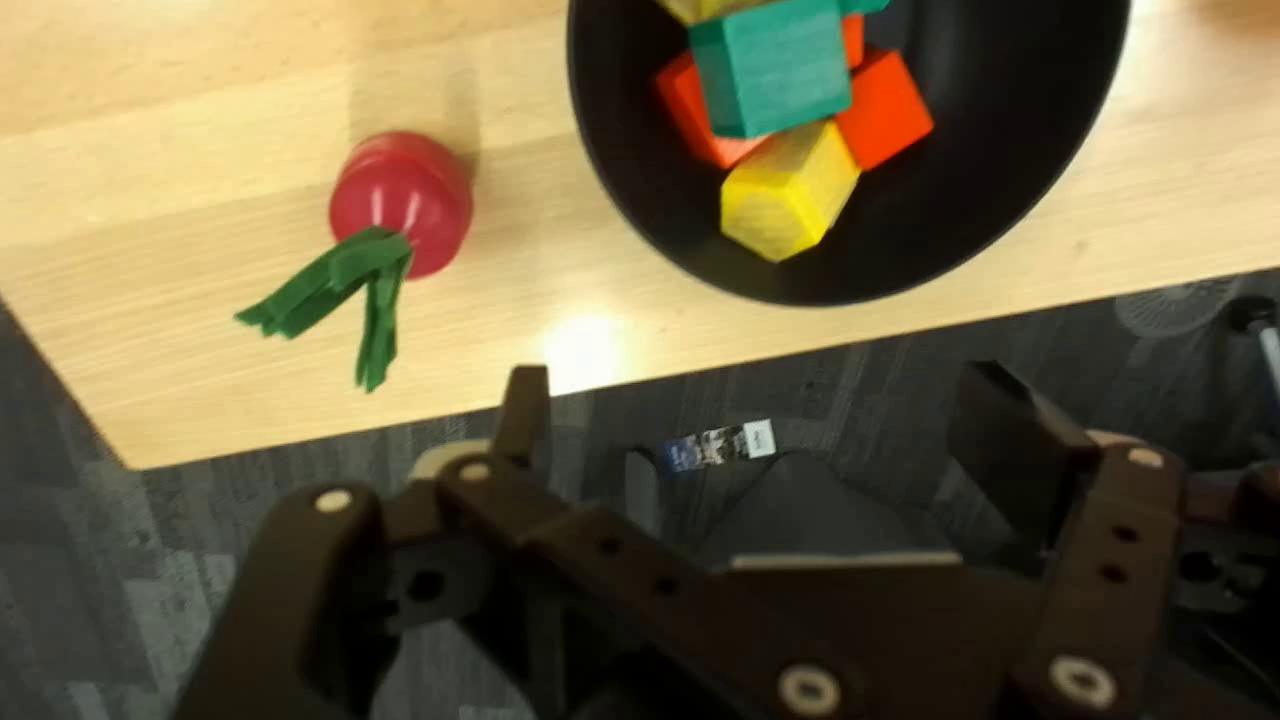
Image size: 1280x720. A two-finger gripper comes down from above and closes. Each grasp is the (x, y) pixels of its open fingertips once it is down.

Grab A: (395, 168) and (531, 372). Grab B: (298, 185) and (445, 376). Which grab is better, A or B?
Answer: B

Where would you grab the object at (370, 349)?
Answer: [[258, 226], [444, 343]]

